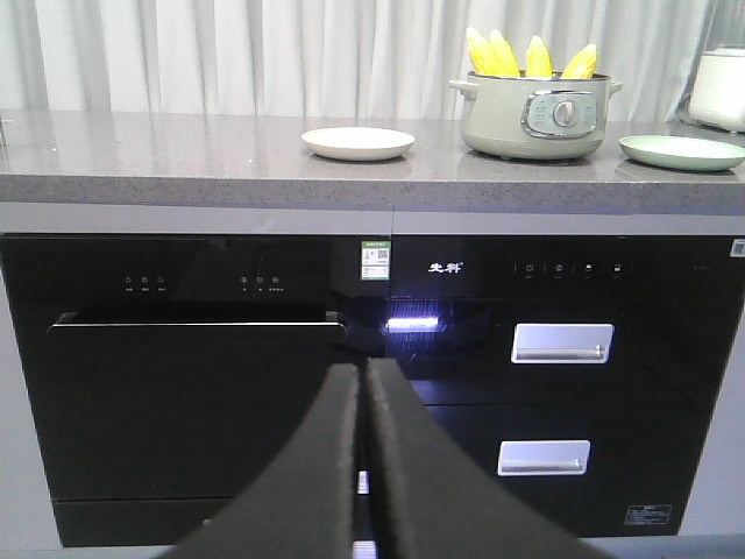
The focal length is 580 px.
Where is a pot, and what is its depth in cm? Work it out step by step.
Pixel: (516, 117)
Opposite edges: (463, 115), (606, 117)
Size in pixels = sqrt((606 - 463)^2 + (117 - 115)^2) = 143 px
Actual size ≈ 22.9 cm
Depth = focal length * actual size / size in pixels = 580 * 22.9 / 143 = 92.9 cm
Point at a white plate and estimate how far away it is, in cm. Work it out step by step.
Pixel: (327, 146)
Opposite edges: (306, 143), (412, 143)
Size in pixels = 412 - 306 = 106 px
Actual size ≈ 17.8 cm
Depth = focal length * actual size / size in pixels = 580 * 17.8 / 106 = 97.4 cm
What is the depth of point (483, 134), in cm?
96.7
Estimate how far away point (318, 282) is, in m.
0.90
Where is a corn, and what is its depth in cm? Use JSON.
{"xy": [580, 69], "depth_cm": 100.5}
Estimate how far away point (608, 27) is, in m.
1.38
